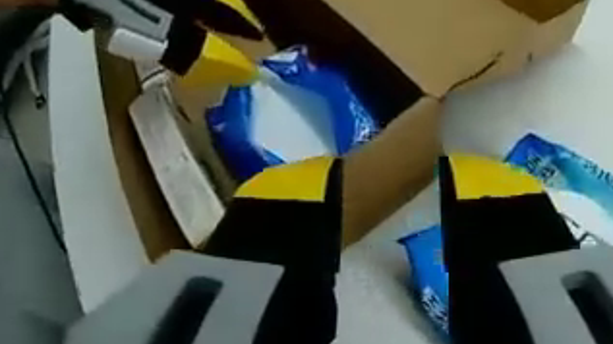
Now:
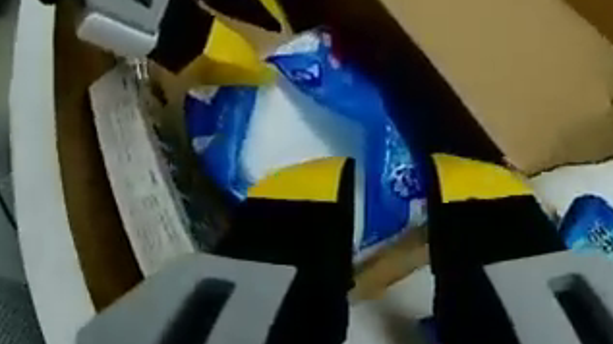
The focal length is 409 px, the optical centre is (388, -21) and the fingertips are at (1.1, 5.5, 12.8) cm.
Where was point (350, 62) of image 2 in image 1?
[324, 65]
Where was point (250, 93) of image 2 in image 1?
[248, 88]
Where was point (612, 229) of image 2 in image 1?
[545, 156]
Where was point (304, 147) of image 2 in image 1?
[293, 128]
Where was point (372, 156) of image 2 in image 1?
[343, 124]
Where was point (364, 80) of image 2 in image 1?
[334, 72]
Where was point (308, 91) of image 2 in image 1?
[291, 82]
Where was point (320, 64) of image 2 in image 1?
[298, 64]
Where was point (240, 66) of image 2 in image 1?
[233, 64]
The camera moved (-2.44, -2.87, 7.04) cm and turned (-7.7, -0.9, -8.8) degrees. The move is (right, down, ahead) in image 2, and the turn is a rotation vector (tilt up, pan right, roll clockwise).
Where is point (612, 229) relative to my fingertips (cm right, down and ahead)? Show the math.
In image 1: (545, 156)
Lens distortion: too large to triangulate
Depth ~ 13.6 cm
Right of the camera ~ 9.9 cm
Down from the camera ~ 11.1 cm
From the fingertips = (right, down, depth) - fingertips = (9.9, 11.1, 13.6) - (1.1, 5.5, 12.8) = (8.8, 5.6, 0.8) cm
Between the fingers? no
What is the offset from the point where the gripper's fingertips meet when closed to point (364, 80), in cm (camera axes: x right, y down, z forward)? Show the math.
In image 1: (334, 72)
Lens distortion: small
With the camera's turn undone = (334, 72) rotated by (7.7, 0.9, 8.8) degrees = (332, 7)
Parallax in y = 7 - 80 = -73 px
Pixels from centre = 7 - (-21) = 28 px
Depth = (focal length * move down - pixels from centre * move ahead) / parallax = (409 * (-2.87) - 28 * 7.04) / (-73) = (-1173.83 - 197.12) / (-73) = -1370.95 / (-73) = 18.8 cm
Right of the camera = (x - centre x) * depth / focal length = (364 - 388) * 18.8 / 409 = -1.1 cm
Down from the camera = (y - centre y) * depth / focal length = (80 - (-21)) * 18.8 / 409 = 4.6 cm
From the fingertips = (right, down, depth) - fingertips = (-1.1, 4.6, 18.8) - (1.1, 5.5, 12.8) = (-2.2, -0.9, 6.0) cm
Between the fingers? no
